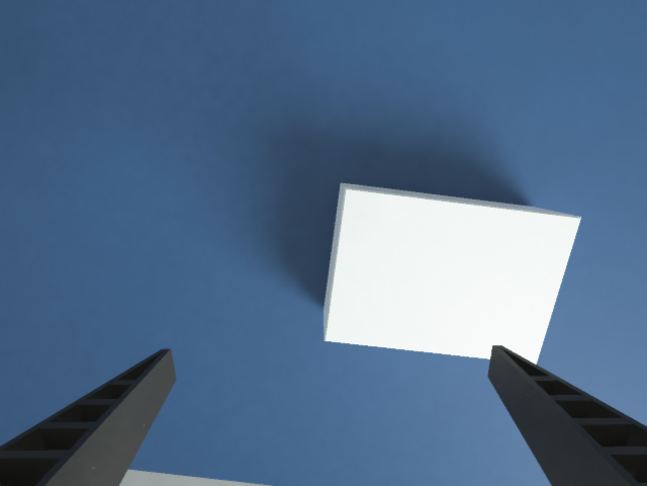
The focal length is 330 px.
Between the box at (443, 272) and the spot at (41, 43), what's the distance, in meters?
0.231 m.
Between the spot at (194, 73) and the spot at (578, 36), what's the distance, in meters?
0.197 m.
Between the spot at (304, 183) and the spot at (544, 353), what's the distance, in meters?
0.184 m.
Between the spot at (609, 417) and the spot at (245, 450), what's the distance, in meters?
0.215 m.
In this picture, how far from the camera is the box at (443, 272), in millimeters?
158 mm.
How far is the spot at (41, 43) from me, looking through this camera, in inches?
6.6 in.
